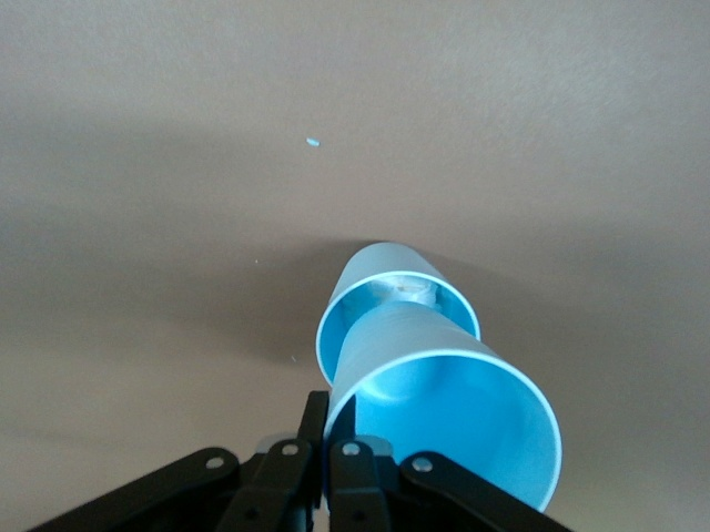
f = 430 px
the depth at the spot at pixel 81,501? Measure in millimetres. 337 millimetres
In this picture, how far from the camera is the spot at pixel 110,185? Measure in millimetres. 252 millimetres
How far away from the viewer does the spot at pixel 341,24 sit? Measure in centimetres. 22.4 centimetres
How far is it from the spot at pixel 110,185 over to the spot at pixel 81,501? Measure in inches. 10.2 inches
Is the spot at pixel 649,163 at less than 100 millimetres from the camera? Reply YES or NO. NO
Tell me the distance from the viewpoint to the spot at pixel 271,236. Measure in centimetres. 26.3 centimetres
